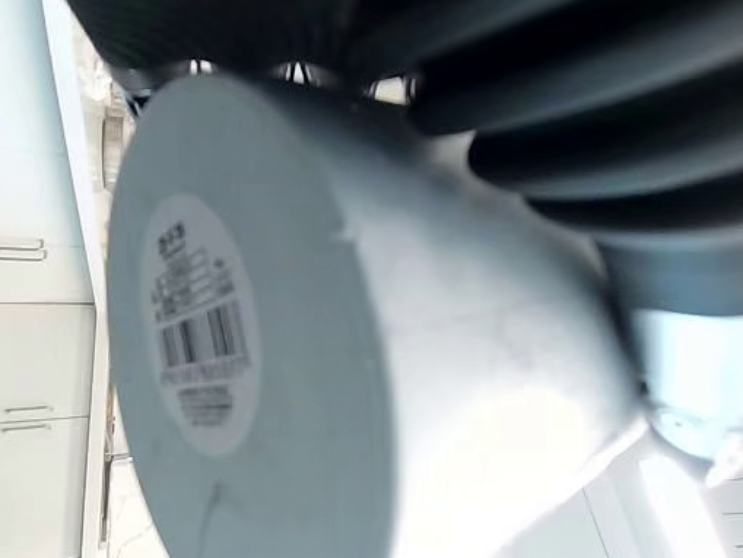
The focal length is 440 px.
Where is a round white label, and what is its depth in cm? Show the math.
Position in the image: (199, 304)
Opposite edges: (178, 195), (224, 453)
Size in pixels = sqrt((224 - 178)**2 + (453 - 195)**2) = 262 px
Actual size ~ 4.5 cm
Distance = focal length * actual size / size in pixels = 440 * 4.5 / 262 = 7.6 cm
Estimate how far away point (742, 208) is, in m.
0.050
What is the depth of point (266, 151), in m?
0.061
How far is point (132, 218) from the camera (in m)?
0.089
